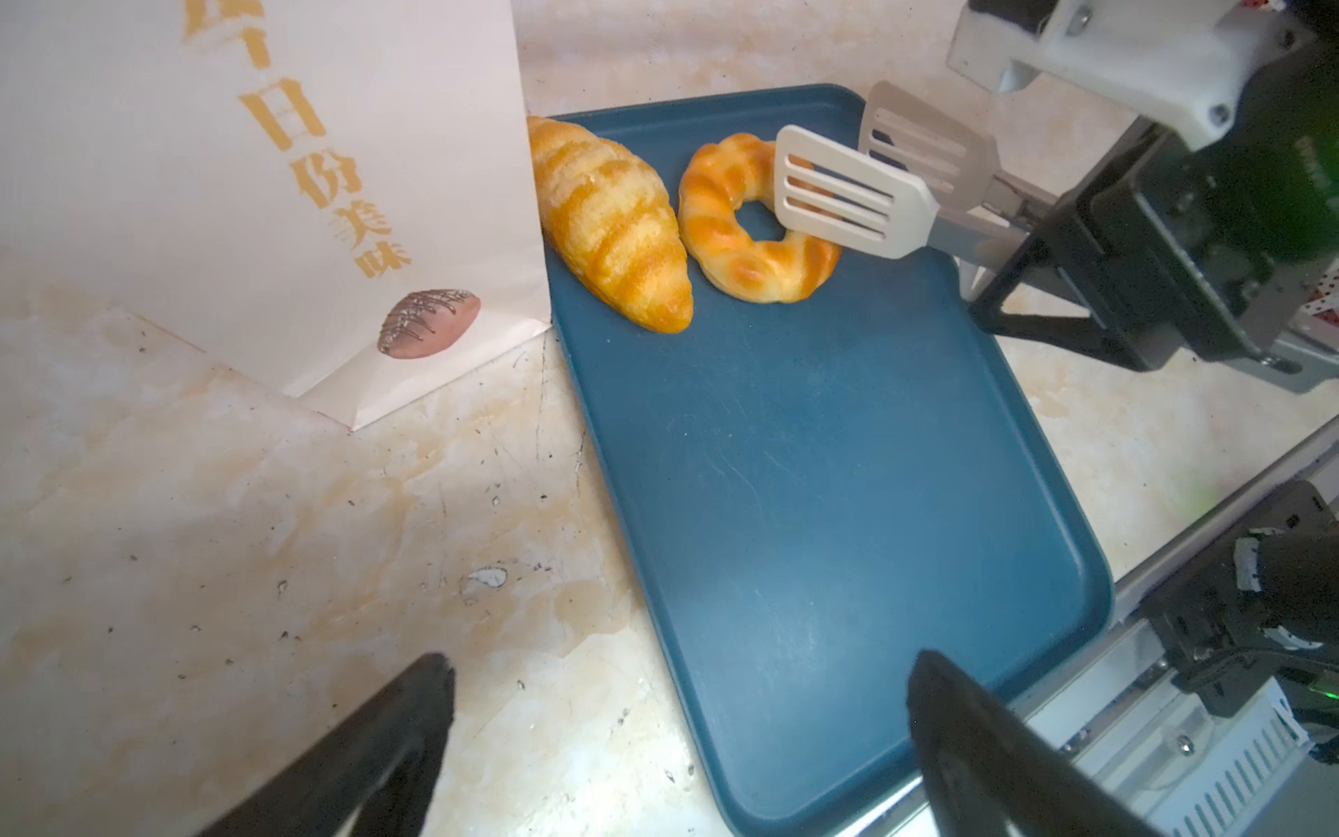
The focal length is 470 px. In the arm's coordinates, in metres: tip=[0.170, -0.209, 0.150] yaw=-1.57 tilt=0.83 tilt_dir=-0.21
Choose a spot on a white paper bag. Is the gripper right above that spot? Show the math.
White paper bag: at (267, 164)
Going straight down, the gripper lands at: (610, 630)
Offset right in the picture ≈ -0.098 m
Offset up in the picture ≈ 0.107 m
Picture right, in the arm's axes = (cos(yaw), sin(yaw)) = (cos(-1.57), sin(-1.57)) = (0.001, -1.000)
Picture up, in the arm's axes = (-sin(yaw), cos(yaw)) = (1.000, 0.001)
Move = offset right × picture right + offset up × picture up = -0.098 × (0.001, -1.000) + 0.107 × (1.000, 0.001) = (0.107, 0.098) m
Goal = tip + move = (0.170, -0.209) + (0.107, 0.098) = (0.277, -0.111) m
Length of the move = √(0.107² + 0.098²) = 0.145 m
Lined up (within 0.02 m)? 0.145 ≥ 0.02, so no
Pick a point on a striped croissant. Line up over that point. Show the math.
Striped croissant: at (607, 216)
Going straight down, the gripper lands at: (610, 630)
Offset right in the picture ≈ -0.014 m
Offset up in the picture ≈ 0.180 m
Picture right, in the arm's axes = (cos(yaw), sin(yaw)) = (cos(-1.57), sin(-1.57)) = (0.001, -1.000)
Picture up, in the arm's axes = (-sin(yaw), cos(yaw)) = (1.000, 0.001)
Move = offset right × picture right + offset up × picture up = -0.014 × (0.001, -1.000) + 0.180 × (1.000, 0.001) = (0.180, 0.014) m
Goal = tip + move = (0.170, -0.209) + (0.180, 0.014) = (0.350, -0.195) m
Length of the move = √(0.180² + 0.014²) = 0.181 m
Lined up before the move (within 0.02 m)? 0.181 ≥ 0.02, so no
